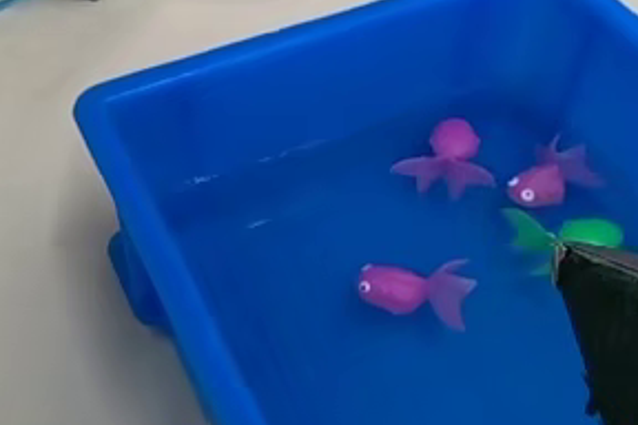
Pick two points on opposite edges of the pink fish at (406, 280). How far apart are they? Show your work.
Physical span ≈ 3.9 cm
Edges: (361, 268), (466, 296)
Apparent span = √((466 - 361)² + (296 - 268)²) = 109 px
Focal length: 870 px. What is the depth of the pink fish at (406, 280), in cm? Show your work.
Distance from the camera = focal length × physical span / apparent span = 870 × 3.9 / 109 = 31.1 cm
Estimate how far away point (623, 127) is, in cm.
30.5
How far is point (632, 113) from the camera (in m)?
0.300
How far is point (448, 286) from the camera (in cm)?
30.7
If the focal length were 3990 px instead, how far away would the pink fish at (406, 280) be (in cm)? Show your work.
Distance from the camera = focal length × physical span / apparent span = 3990 × 3.9 / 109 = 142.8 cm
